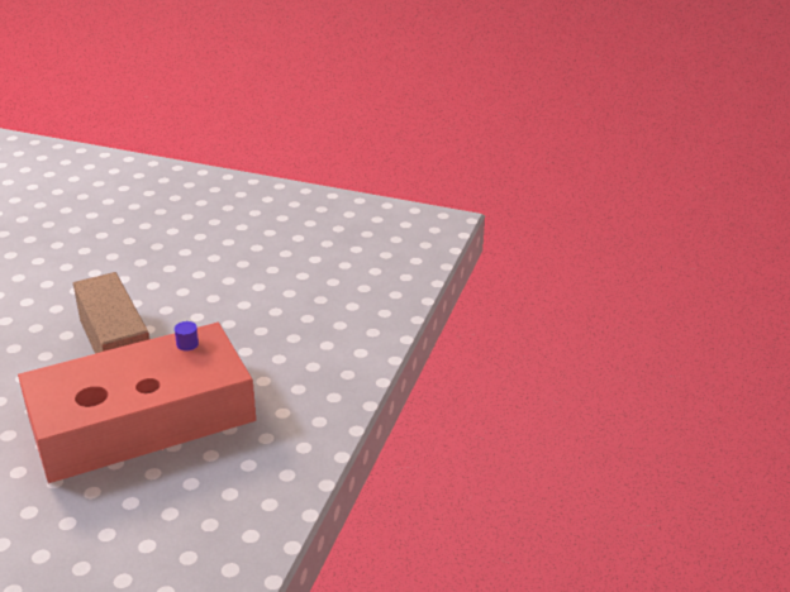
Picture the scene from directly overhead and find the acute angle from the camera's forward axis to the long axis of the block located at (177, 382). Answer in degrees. Approximately 63 deg
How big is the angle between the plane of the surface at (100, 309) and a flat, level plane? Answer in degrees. Approximately 0 deg
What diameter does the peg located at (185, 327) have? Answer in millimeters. Approximately 10mm
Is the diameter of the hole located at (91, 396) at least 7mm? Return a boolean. True
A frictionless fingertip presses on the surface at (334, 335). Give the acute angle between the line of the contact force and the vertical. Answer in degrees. Approximately 0 deg
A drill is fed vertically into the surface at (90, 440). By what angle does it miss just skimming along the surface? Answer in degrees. Approximately 0 deg
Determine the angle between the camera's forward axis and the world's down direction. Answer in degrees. Approximately 55 deg
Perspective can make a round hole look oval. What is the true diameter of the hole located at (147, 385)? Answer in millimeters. Approximately 11mm
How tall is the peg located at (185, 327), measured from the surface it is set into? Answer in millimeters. Approximately 10mm
